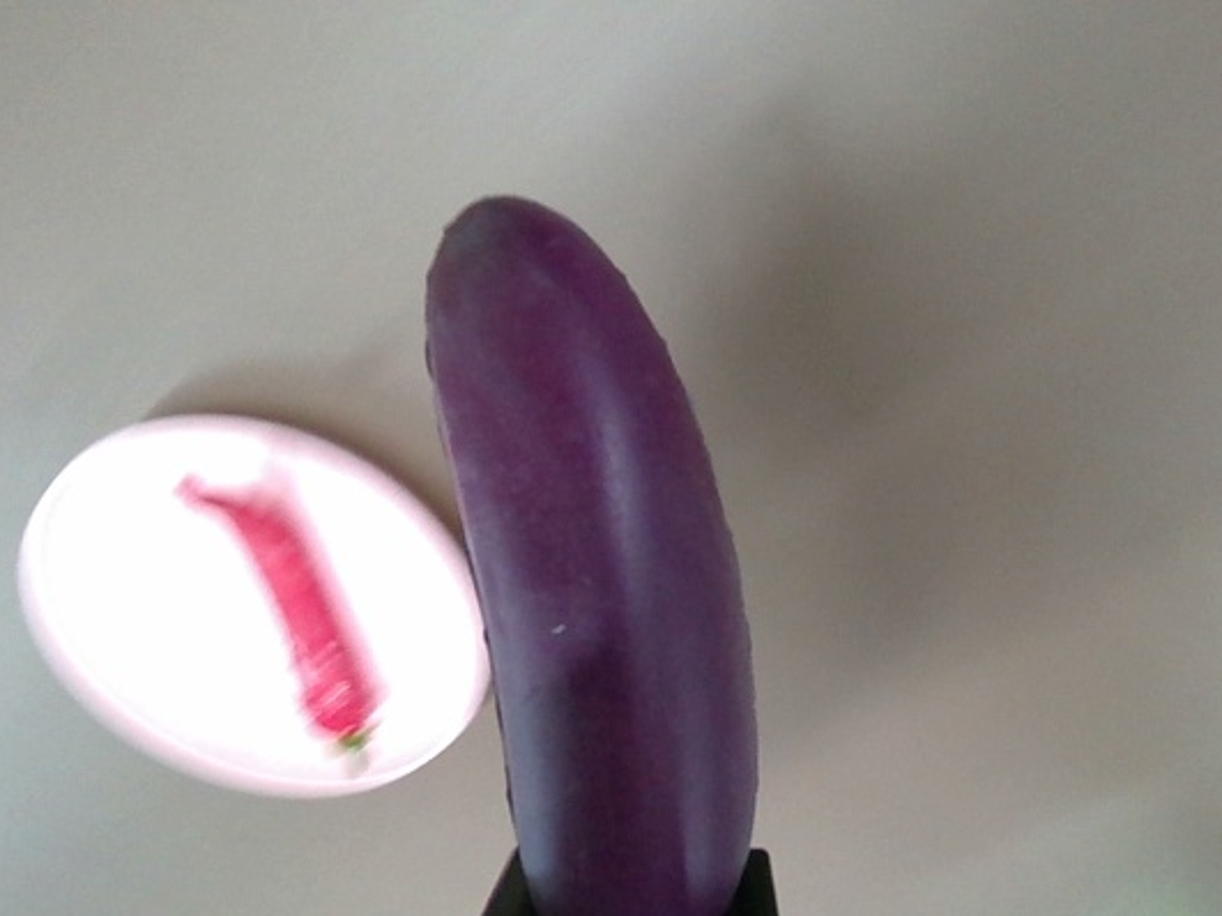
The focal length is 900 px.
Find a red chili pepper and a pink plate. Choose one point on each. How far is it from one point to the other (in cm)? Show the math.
Red chili pepper: pixel (295, 604), depth ≈ 40.8 cm
Pink plate: pixel (134, 622), depth ≈ 41.7 cm
Offset across the image ≈ 8.2 cm
Depth offset = 41.7 - 40.8 = 0.9 cm
Straight-line distance = sqrt(offset across the image^2 + depth offset^2) = sqrt(8.2^2 + 0.9^2) = 8.2 cm
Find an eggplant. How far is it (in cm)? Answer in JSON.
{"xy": [606, 670], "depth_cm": 11.7}
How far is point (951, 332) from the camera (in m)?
0.339
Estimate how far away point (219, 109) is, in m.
0.305
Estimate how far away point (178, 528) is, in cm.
39.3
